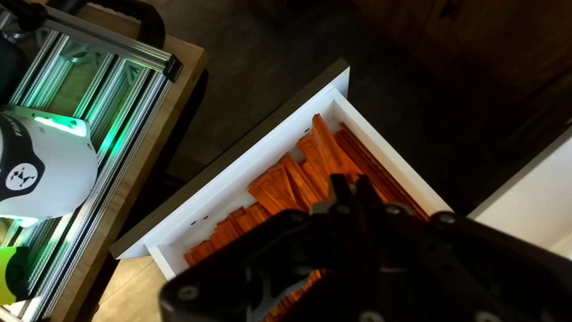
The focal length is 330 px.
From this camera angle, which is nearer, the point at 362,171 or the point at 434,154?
the point at 362,171

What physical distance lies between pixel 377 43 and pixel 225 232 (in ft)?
3.683

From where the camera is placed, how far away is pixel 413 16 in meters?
1.071

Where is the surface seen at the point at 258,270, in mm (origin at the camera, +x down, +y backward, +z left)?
(33, -100, 9)

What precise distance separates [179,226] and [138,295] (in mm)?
968

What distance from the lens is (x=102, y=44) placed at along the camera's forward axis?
0.578 meters

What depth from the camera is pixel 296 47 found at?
1405 millimetres

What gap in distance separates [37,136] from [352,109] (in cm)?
43.1

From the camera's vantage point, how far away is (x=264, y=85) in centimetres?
139.8

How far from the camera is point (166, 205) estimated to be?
440 mm

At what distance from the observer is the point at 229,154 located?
442 millimetres

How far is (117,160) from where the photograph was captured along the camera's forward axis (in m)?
0.536

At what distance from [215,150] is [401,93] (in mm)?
787

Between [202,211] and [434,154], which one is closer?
[202,211]

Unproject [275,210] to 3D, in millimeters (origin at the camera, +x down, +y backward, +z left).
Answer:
(75, -501, 19)

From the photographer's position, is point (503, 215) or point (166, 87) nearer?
point (503, 215)

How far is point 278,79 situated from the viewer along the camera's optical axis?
1.392 meters
